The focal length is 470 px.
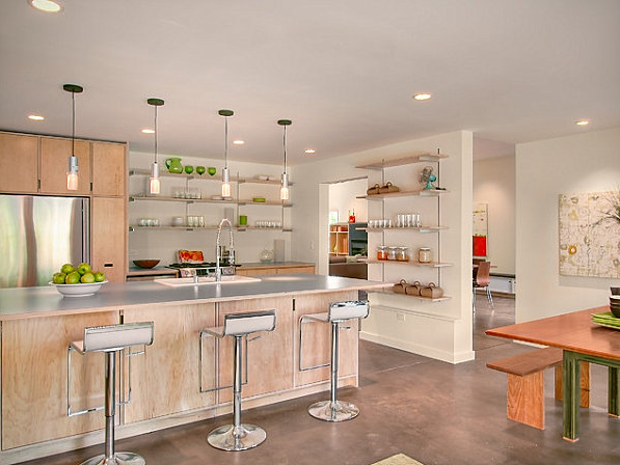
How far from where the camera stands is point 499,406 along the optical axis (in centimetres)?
379

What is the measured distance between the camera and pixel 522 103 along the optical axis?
4061 mm

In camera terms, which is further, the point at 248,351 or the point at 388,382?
the point at 388,382

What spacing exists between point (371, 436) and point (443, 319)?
2.32 m

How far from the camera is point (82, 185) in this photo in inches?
214

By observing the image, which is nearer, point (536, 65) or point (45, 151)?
point (536, 65)

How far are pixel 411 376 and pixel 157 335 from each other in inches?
98.9

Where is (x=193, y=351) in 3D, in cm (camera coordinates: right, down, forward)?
(-86, 87, 349)

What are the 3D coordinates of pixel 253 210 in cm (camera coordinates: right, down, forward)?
(-91, -36, 771)

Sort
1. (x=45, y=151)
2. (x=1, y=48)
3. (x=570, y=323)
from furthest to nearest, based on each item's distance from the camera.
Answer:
1. (x=45, y=151)
2. (x=570, y=323)
3. (x=1, y=48)

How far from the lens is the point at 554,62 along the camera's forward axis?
10.2 feet

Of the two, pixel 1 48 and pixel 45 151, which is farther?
pixel 45 151

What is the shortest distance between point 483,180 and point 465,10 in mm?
7605

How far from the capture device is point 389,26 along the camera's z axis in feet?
8.40

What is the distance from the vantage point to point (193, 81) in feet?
11.4

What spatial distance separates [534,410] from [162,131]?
14.4ft

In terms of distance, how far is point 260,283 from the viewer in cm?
414

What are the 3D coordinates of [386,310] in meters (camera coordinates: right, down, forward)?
(0.96, 0.98, 5.95)

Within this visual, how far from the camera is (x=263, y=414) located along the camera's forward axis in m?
3.65

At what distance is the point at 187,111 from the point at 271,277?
1.76 metres

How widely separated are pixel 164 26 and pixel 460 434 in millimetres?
3166

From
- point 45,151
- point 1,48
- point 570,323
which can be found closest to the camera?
point 1,48

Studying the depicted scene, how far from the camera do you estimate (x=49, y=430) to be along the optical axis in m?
2.97
